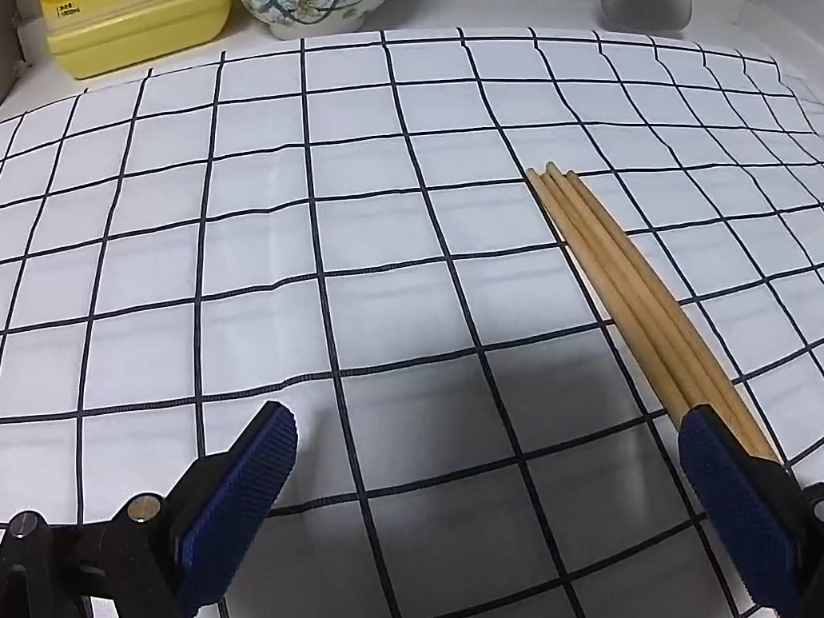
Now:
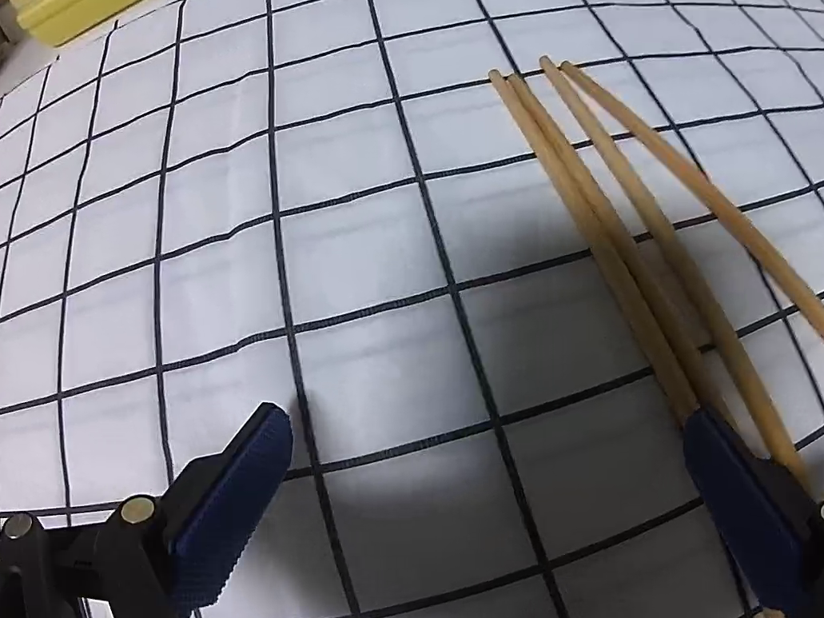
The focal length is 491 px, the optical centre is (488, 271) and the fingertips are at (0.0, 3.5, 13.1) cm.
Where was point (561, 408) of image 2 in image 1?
[569, 449]
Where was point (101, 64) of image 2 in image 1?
[135, 107]
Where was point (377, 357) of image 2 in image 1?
[414, 402]
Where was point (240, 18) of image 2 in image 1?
[276, 92]
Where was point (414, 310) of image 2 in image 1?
[445, 365]
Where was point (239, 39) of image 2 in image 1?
[275, 112]
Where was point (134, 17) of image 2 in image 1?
[170, 70]
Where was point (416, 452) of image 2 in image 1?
[449, 481]
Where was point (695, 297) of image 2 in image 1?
[670, 365]
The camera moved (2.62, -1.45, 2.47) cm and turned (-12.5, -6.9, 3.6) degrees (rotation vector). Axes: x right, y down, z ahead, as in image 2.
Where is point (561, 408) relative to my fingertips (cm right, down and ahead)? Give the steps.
Match in image 1: (569, 449)
Lens distortion: small
With the camera's turn undone = (569, 449) rotated by (12.5, 6.9, -3.6) degrees = (633, 331)
Parallax in y = 331 − 408 = -77 px
Pixels from centre = 331 − 271 = 60 px
Depth = (focal length × move down − pixels from centre × move ahead) / parallax = (491 × (-1.45) − 60 × 2.47) / (-77) = (-711.95 − 148.2) / (-77) = -860.15 / (-77) = 11.2 cm
Right of the camera ≈ 1.7 cm
Down from the camera ≈ 3.3 cm
Offset = (right, down, depth) − fingertips = (1.7, 3.3, 11.2) − (0.0, 3.5, 13.1) = (1.7, -0.2, -1.9) cm
If I closed now, would that point be between the fingertips? yes
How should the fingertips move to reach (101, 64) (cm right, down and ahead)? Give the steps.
Match in image 1: (135, 107)
Lens distortion: too large to triangulate
Depth ≈ 17.2 cm
Right of the camera ≈ -19.4 cm
Down from the camera ≈ -10.4 cm
Offset = (right, down, depth) − fingertips = (-19.4, -10.4, 17.2) − (0.0, 3.5, 13.1) = (-19.4, -13.9, 4.1) cm
If I closed now, would that point be between the fingertips? no
